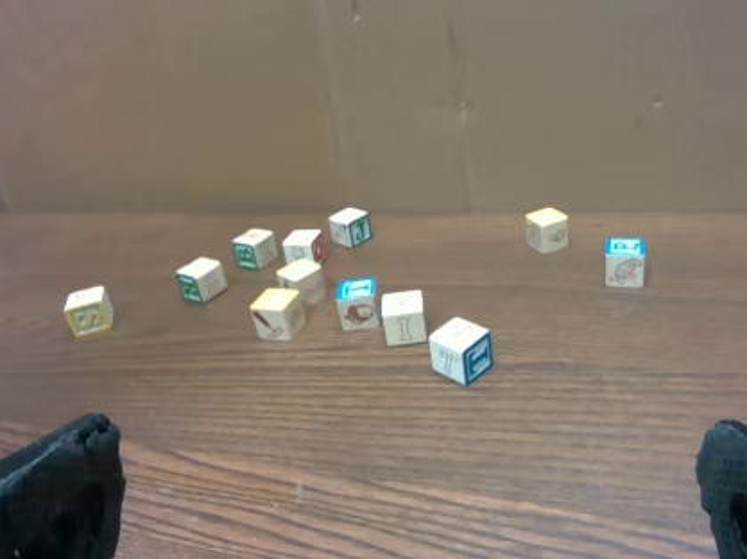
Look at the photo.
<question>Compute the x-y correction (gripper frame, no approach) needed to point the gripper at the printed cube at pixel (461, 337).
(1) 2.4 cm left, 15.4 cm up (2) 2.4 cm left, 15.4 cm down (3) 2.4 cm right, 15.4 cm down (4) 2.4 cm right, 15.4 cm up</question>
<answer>3</answer>
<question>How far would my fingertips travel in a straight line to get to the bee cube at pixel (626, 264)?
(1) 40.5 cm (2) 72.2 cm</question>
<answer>1</answer>
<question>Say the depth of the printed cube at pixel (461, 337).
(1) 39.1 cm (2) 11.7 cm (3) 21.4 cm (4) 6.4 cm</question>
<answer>1</answer>
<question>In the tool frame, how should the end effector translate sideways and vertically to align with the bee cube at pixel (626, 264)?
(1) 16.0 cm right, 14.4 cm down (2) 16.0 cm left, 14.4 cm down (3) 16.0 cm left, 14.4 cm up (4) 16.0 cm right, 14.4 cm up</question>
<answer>1</answer>
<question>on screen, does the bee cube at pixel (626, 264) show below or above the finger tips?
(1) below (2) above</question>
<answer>2</answer>
